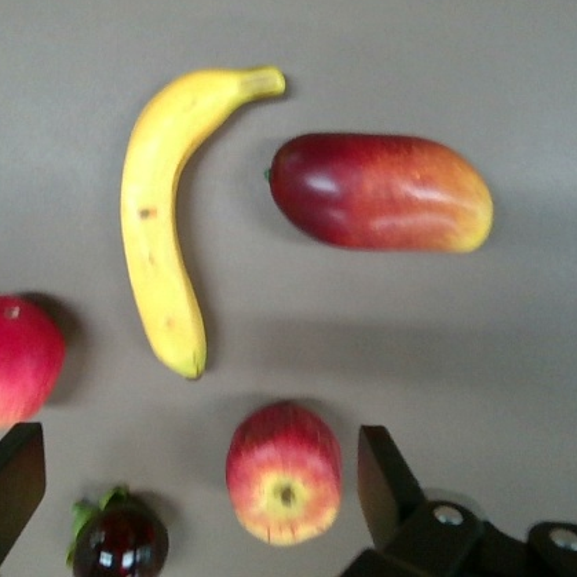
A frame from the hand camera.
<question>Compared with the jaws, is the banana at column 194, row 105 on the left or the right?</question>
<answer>left</answer>
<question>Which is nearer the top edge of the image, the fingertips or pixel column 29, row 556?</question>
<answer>the fingertips</answer>
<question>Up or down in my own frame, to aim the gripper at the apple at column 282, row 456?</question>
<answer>down</answer>
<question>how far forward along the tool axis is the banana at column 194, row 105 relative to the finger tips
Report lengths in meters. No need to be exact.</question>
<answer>around 0.15 meters</answer>
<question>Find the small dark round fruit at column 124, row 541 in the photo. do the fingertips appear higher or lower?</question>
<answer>higher</answer>
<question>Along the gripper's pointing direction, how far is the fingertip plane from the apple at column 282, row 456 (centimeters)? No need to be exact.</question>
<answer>around 12 centimeters</answer>
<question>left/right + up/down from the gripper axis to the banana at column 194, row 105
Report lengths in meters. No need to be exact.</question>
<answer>left 0.01 meters / up 0.13 meters</answer>
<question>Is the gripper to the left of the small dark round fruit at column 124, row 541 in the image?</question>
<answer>no</answer>
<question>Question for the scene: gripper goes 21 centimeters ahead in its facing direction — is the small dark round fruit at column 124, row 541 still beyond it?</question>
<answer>no</answer>
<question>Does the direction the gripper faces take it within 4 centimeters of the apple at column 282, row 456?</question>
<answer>no</answer>
